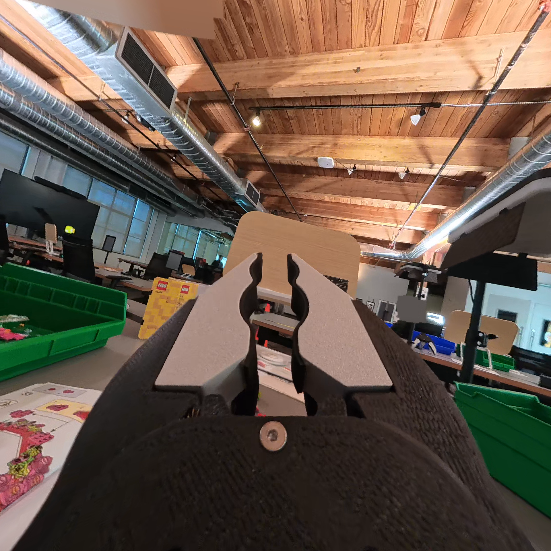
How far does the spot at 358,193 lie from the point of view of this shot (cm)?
About 455.5 centimeters.
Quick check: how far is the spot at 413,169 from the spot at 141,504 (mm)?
About 4773 millimeters.
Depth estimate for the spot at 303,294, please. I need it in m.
About 0.099 meters.
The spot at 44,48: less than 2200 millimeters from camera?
No.
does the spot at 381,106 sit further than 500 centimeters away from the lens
No.
